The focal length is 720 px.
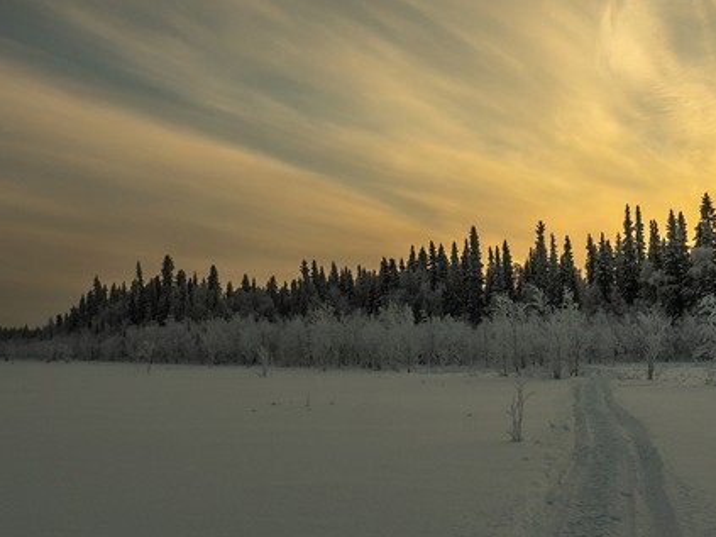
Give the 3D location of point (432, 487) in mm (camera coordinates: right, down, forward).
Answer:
(1106, 3214, 10693)

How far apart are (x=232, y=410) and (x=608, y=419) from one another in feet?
38.8

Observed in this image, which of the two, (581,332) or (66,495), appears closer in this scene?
(66,495)

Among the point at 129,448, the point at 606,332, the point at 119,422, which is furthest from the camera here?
the point at 606,332

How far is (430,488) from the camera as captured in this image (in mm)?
10568

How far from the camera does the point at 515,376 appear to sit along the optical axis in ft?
160

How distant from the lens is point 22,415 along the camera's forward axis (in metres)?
22.9

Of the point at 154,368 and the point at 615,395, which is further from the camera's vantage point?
the point at 154,368

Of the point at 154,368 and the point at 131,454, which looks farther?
the point at 154,368

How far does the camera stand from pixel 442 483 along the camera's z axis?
1093cm

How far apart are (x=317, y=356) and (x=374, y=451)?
62.7 meters

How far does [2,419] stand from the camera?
2181 cm

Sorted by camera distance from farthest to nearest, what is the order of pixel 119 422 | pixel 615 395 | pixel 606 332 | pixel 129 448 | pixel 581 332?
pixel 606 332 > pixel 581 332 > pixel 615 395 > pixel 119 422 > pixel 129 448

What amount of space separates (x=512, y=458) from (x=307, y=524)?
18.7 feet

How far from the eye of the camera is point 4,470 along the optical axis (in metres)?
12.8

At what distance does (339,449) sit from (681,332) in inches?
2738

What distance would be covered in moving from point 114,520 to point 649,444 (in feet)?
35.6

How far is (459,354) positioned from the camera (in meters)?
74.2

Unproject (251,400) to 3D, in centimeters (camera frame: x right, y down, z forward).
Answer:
(-416, 519, 2866)

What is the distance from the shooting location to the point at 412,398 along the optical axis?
28.6 m

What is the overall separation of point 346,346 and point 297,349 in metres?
7.02

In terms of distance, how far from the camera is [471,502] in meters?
9.56

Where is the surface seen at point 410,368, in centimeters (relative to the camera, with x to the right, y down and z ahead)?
(488, 919, 6644)
